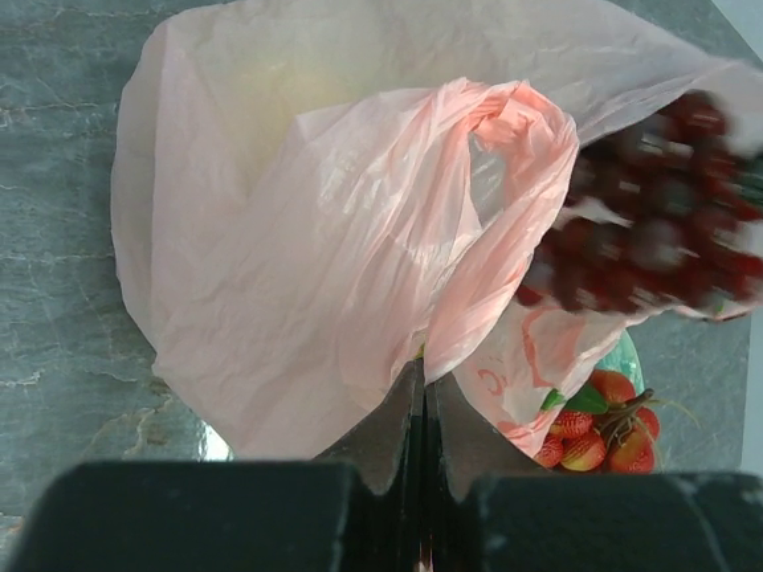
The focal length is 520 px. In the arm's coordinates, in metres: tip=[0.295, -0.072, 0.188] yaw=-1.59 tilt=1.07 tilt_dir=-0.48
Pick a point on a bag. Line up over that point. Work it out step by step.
Bag: pixel (327, 291)
Going straight down, the gripper lands at: (228, 348)
Gap right in the picture ≈ -0.014 m (measured in the arm's xy plane; from this camera angle, the point appears right of the landing spot)
Gap up in the picture ≈ 0.025 m
Picture right, in the arm's axes = (cos(yaw), sin(yaw)) = (cos(-1.59), sin(-1.59)) = (-0.019, -1.000)
Picture up, in the arm's axes = (-sin(yaw), cos(yaw)) = (1.000, -0.019)
Move = gap right · picture right + gap up · picture up = -0.014 · (-0.019, -1.000) + 0.025 · (1.000, -0.019) = (0.025, 0.014) m
Goal = tip + move = (0.295, -0.072) + (0.025, 0.014) = (0.320, -0.058) m
Length of the move = √(0.025² + 0.014²) = 0.029 m
Lined up before moving (within 0.02 m)? 0.029 ≥ 0.02, so no
